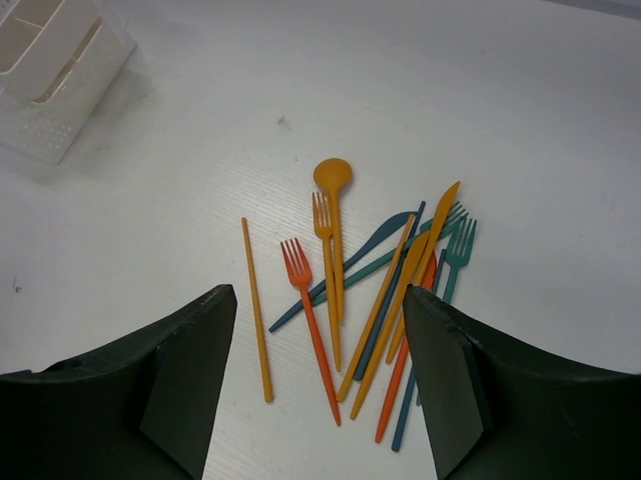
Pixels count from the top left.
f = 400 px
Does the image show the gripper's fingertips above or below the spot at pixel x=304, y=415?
Above.
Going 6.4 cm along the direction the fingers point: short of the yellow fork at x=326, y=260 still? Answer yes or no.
Yes.
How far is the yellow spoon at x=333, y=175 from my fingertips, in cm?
28.3 cm.
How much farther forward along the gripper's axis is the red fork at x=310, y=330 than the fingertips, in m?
0.096 m.
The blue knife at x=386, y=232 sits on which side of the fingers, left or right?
Right.
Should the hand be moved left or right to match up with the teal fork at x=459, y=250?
Right.
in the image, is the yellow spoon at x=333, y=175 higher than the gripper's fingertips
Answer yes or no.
Yes.
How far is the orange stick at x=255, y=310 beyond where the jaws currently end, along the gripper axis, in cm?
11.9 cm.
